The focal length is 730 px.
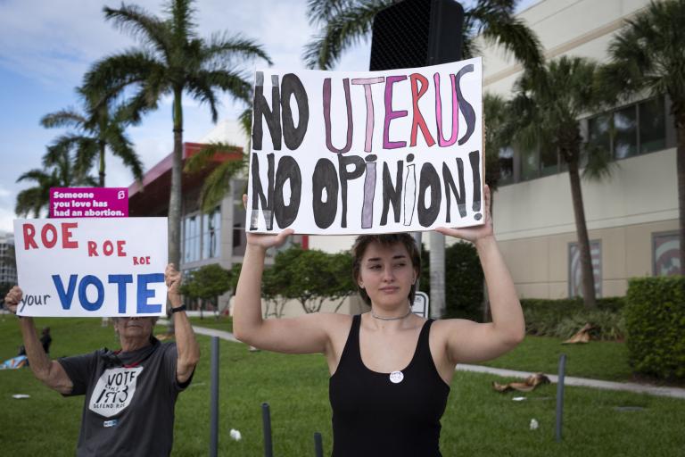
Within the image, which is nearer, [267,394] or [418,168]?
[418,168]

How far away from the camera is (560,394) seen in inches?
298

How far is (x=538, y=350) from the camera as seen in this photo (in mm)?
17094

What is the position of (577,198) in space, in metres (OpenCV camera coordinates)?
(6.86, -0.87, 21.38)

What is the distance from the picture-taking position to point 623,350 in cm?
1602

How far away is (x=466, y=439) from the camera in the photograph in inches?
314

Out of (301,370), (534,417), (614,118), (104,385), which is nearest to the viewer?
(104,385)

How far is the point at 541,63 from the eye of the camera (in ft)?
56.7

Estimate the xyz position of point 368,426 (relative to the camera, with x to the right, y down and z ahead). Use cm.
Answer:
(9, 69, 256)

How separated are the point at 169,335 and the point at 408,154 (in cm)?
2213

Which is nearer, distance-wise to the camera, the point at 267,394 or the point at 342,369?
the point at 342,369

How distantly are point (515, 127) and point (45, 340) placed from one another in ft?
48.9

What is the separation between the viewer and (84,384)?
3811mm

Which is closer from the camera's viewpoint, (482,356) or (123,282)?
(482,356)

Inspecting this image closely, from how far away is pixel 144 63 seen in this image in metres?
23.9

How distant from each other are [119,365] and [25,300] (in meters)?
0.59

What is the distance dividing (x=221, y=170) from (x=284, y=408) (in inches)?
733

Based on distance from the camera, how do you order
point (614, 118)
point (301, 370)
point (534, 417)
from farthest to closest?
1. point (614, 118)
2. point (301, 370)
3. point (534, 417)

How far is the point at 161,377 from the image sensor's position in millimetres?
3727

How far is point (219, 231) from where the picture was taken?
51250 mm

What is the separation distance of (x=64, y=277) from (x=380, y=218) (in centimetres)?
200

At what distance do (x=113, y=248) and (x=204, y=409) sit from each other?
280 inches

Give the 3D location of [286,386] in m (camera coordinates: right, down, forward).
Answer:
(-0.94, 2.68, 12.41)
